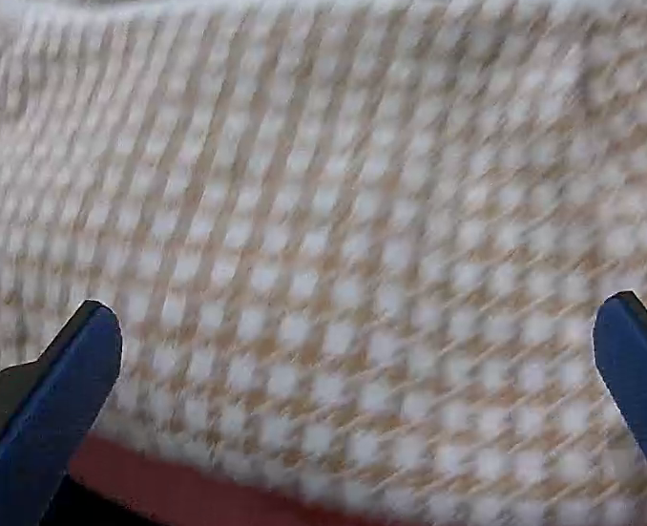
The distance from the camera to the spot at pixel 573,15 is 17.3 centimeters.
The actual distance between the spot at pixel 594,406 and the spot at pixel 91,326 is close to 12.3 centimeters.
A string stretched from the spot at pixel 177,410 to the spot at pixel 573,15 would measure 18.1 centimeters.
